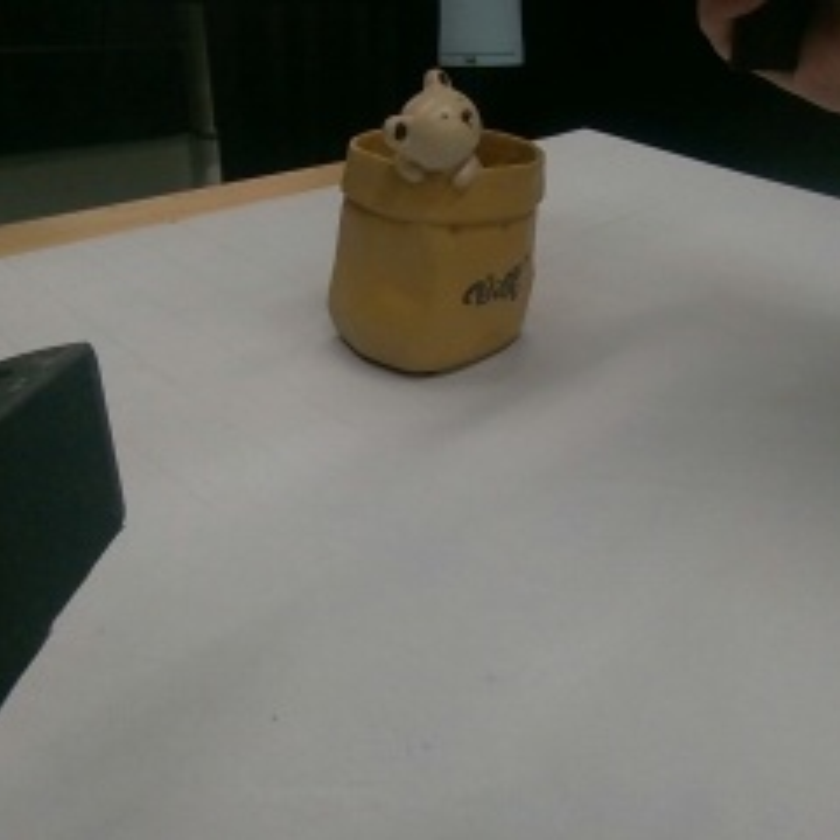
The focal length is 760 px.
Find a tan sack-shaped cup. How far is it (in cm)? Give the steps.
Pixel: (432, 274)
Edge pixels: (423, 374), (441, 175)
Size in pixels = √((441 - 423)² + (374 - 175)²) = 200 px
True size ≈ 7.3 cm
Depth = focal length × true size / size in pixels = 760 × 7.3 / 200 = 27.7 cm
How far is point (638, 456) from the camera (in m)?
0.261
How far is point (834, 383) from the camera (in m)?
0.318
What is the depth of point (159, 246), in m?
0.386
